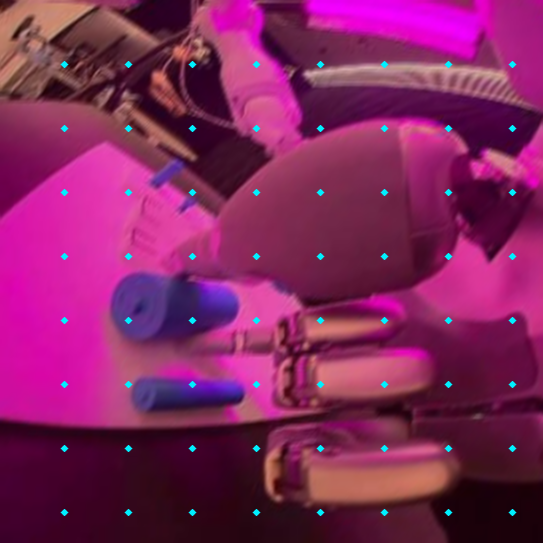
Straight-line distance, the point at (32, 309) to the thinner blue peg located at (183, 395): 64 millimetres.
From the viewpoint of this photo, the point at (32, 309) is 66 millimetres away.
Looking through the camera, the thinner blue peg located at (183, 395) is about 76 millimetres away.
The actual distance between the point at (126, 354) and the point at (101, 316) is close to 22 millimetres.
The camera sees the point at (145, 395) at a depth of 68 millimetres.
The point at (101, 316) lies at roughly 91 millimetres from the camera.
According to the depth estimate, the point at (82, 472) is 38 millimetres from the camera.
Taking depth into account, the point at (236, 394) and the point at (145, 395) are 41 millimetres apart.
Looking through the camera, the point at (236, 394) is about 97 millimetres away.
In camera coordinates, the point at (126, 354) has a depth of 87 millimetres.
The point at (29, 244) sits 84 millimetres from the camera.
